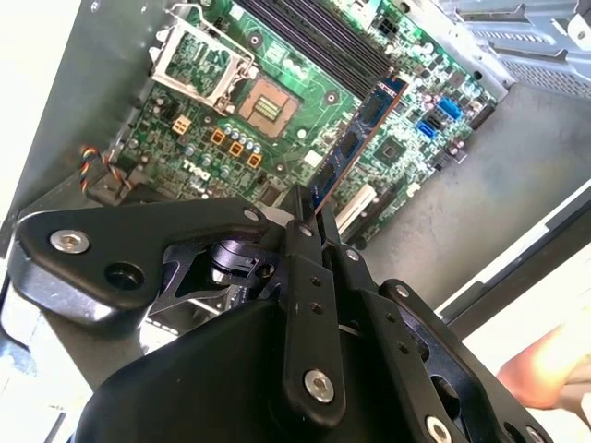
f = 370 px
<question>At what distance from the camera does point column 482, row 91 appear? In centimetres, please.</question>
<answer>Around 30.4 cm.</answer>
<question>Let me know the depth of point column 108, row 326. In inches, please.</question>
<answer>That's 2.7 in.</answer>
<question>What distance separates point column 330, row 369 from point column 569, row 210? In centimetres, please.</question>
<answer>Looks like 18.4 cm.</answer>
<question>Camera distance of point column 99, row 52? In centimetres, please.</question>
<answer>18.9 cm, roughly.</answer>
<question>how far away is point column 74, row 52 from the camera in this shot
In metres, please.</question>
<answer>It's 0.165 m away.</answer>
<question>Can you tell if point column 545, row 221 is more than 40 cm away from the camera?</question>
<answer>no</answer>
